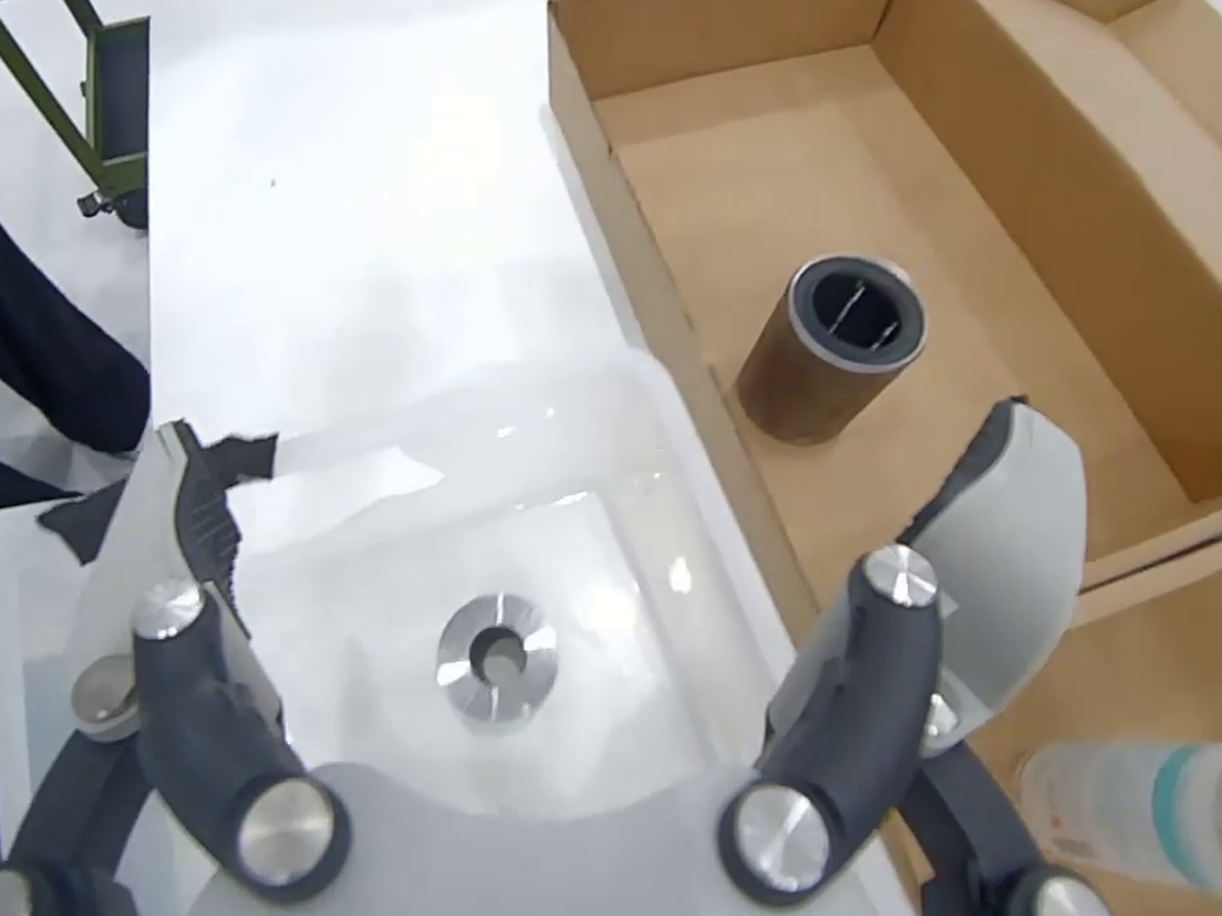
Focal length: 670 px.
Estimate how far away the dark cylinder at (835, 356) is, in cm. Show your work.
True size ≈ 5.0 cm
Endpoints: (779, 300), (877, 398)
Apparent size = √((877 − 779)² + (398 − 300)²) = 139 px
Depth = focal length × true size / apparent size = 670 × 5.0 / 139 = 24.1 cm
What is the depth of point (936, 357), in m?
0.299
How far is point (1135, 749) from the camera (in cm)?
18.7
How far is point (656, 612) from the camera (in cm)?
25.8
